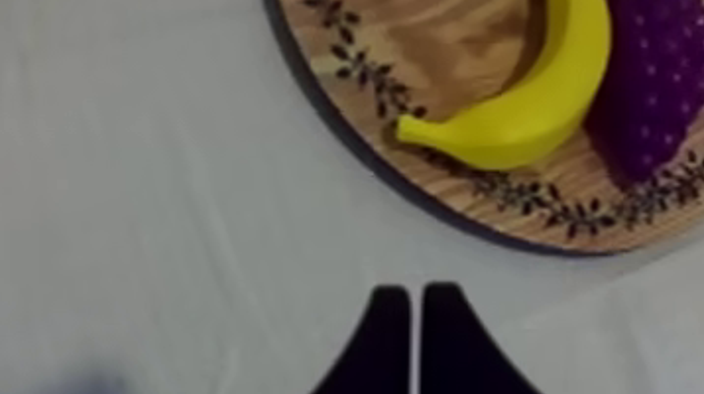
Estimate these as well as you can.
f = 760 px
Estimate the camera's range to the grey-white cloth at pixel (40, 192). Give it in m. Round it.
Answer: ~0.32 metres
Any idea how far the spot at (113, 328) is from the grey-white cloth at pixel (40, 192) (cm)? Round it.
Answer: ~7 centimetres
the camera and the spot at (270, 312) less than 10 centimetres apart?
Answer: Nope
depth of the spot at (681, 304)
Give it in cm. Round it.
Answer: ~39 centimetres
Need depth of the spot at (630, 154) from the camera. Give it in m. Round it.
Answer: ~0.38 metres
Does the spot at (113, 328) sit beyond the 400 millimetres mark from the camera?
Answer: Nope
